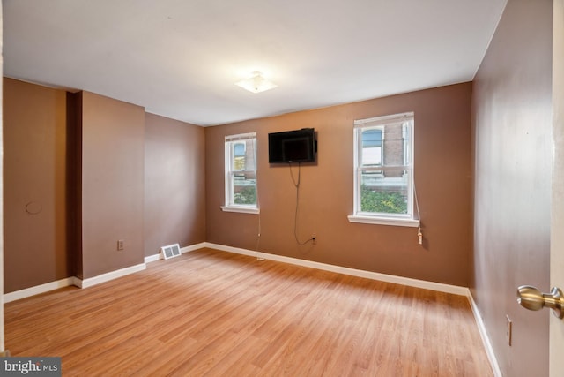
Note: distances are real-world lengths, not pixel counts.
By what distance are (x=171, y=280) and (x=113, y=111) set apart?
2.32 meters

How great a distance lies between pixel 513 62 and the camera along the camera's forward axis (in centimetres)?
146

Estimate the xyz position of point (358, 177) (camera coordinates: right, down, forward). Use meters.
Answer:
(1.03, -0.14, 3.43)

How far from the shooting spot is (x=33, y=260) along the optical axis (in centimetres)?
285

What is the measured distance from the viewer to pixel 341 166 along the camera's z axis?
3.50 metres

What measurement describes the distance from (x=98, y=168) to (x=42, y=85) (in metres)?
1.05

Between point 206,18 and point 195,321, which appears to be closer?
point 206,18

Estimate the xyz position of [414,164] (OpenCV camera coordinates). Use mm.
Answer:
(1585, -284, 3023)

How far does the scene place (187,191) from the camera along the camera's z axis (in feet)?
15.1

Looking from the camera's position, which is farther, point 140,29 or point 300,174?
point 300,174

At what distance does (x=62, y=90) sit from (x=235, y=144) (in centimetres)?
243

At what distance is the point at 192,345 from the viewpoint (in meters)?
1.99

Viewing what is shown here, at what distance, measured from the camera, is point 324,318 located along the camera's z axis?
238cm

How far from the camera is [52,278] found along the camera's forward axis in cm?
298

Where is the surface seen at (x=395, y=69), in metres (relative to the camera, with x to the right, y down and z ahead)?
(1.10, -1.15, 2.45)

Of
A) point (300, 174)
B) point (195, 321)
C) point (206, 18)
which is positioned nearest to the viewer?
point (206, 18)

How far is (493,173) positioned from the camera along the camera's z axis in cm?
184

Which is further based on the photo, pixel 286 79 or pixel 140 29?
pixel 286 79

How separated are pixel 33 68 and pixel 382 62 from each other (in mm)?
3331

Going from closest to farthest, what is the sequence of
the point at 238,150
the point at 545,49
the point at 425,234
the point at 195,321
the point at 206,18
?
the point at 545,49 < the point at 206,18 < the point at 195,321 < the point at 425,234 < the point at 238,150

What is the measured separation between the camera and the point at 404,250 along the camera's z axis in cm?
309

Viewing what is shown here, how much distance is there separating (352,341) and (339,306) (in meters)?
0.55

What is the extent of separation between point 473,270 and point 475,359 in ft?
3.07
